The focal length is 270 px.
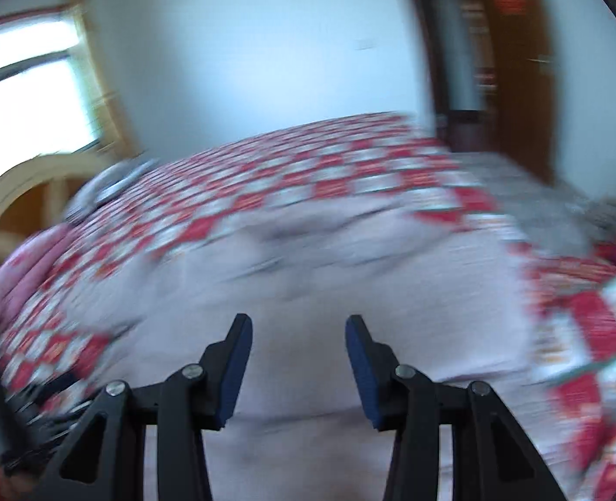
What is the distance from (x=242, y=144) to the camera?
121.6 centimetres

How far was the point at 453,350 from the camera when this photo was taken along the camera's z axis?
0.19 metres

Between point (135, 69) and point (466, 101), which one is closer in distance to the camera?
point (135, 69)

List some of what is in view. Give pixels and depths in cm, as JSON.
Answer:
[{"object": "coat", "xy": [303, 287], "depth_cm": 30.8}]

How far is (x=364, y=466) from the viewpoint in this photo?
5.51 inches

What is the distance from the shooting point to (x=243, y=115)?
1.98 m

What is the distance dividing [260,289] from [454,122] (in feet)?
11.81

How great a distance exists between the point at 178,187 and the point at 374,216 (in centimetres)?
81.5

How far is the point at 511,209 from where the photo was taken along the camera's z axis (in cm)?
129.1

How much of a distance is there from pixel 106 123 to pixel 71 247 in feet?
4.31

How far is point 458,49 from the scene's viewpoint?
2365 millimetres

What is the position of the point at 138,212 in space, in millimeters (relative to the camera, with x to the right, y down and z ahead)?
(-599, -133, 809)

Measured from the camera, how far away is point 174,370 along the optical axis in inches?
9.63

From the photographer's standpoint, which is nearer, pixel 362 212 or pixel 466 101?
pixel 362 212

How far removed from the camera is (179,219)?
25.43 inches

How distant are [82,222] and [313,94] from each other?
183.3 centimetres

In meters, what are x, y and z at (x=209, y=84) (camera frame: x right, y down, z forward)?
(-0.806, -1.386, 1.818)

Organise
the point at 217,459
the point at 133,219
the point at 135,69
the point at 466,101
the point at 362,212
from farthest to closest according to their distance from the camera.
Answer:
the point at 466,101 → the point at 135,69 → the point at 133,219 → the point at 362,212 → the point at 217,459
